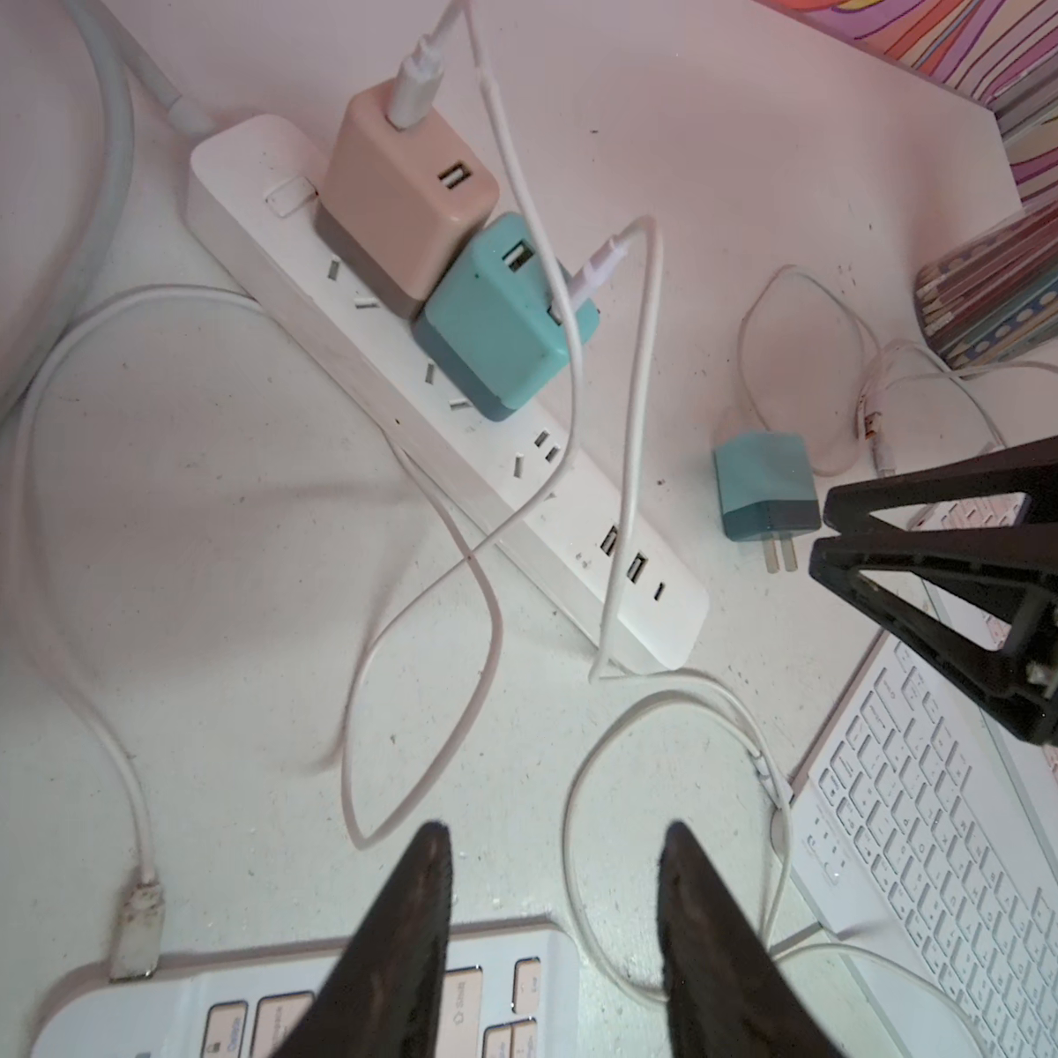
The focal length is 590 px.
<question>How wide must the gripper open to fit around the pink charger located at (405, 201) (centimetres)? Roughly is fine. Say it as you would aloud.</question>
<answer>Five centimetres</answer>
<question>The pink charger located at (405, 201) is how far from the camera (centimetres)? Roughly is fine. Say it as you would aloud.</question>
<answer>Sixteen centimetres</answer>
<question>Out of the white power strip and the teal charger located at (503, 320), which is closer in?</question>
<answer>The teal charger</answer>
